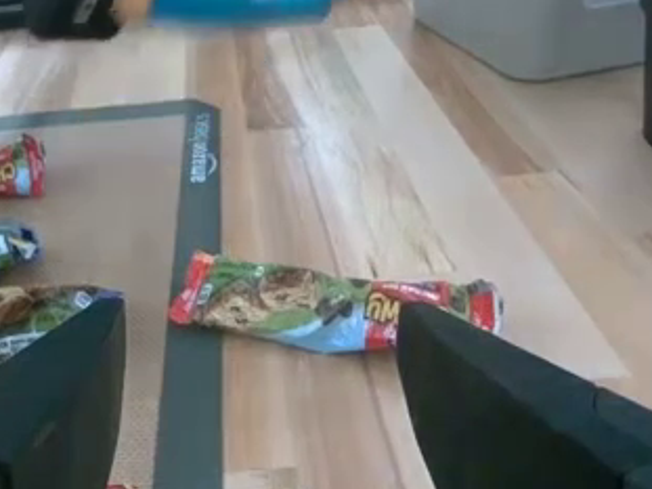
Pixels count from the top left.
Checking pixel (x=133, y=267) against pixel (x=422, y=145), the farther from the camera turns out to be pixel (x=422, y=145).
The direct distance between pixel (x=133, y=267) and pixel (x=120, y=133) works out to 16 cm.
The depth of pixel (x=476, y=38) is 55 cm.
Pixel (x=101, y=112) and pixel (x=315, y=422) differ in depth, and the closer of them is pixel (x=315, y=422).
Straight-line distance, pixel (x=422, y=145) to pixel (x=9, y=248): 26 cm.
